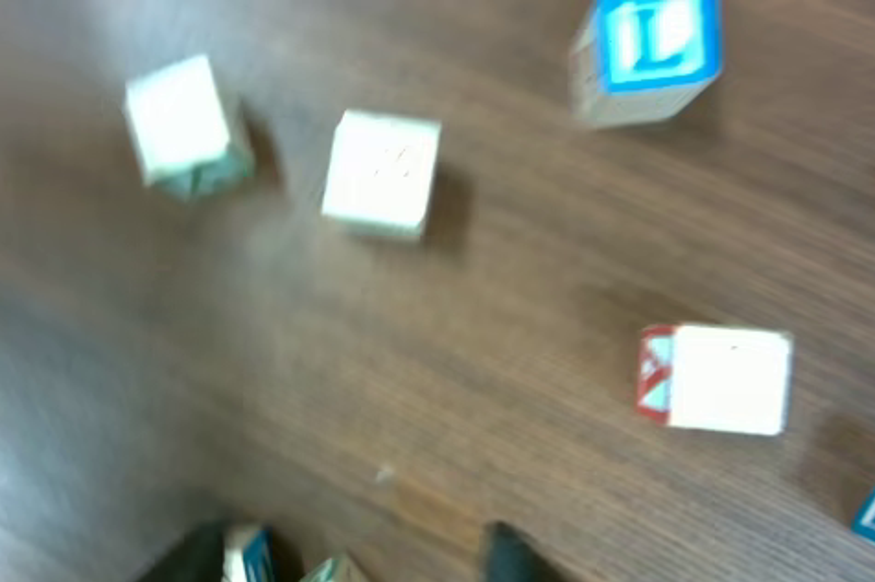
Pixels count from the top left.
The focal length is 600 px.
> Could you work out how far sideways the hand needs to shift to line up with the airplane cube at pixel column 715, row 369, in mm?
right: 102
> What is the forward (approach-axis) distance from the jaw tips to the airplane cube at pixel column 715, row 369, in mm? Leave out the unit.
77
